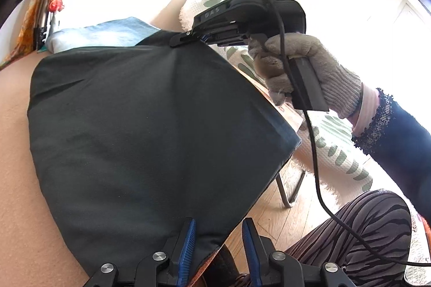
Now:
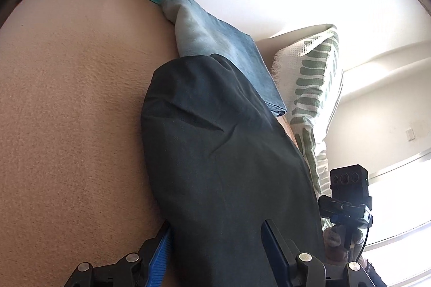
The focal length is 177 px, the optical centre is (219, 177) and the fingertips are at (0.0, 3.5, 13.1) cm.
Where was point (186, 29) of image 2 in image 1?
[58, 50]
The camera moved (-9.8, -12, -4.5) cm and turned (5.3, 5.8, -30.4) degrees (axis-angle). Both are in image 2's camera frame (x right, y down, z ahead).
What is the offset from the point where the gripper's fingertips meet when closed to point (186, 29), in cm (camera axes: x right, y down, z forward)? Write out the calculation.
In image 1: (58, 50)
Lens distortion: too large to triangulate
Estimated depth: about 18.5 cm
Right of the camera: about -4.7 cm
Down from the camera: about -21.3 cm
Offset = (right, down, depth) - fingertips = (-4.7, -21.3, 18.5) - (0.0, 3.5, 13.1) = (-4.7, -24.8, 5.4) cm
Between the fingers? no
